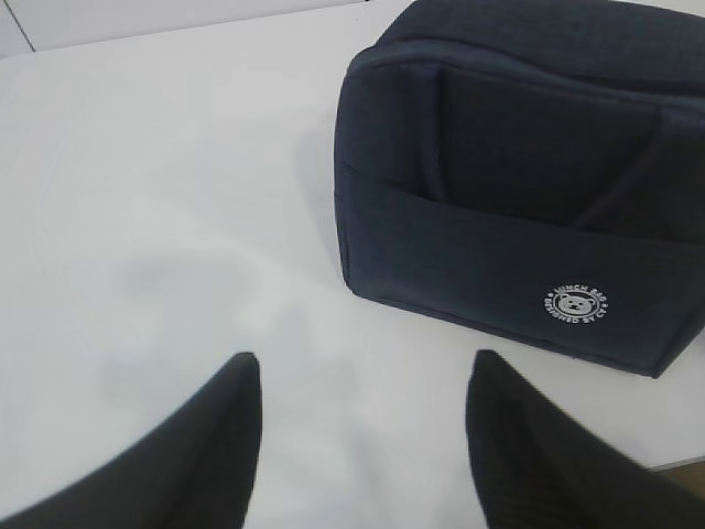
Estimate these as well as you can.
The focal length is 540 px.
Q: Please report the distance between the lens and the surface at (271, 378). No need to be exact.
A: Maybe 0.37 meters.
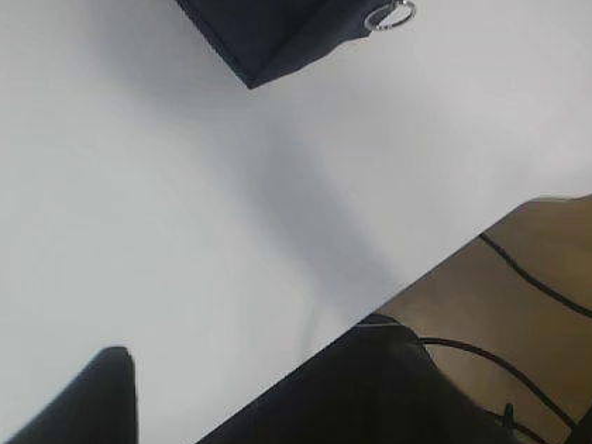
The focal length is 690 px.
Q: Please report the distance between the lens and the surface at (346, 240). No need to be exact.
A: Maybe 0.44 meters.
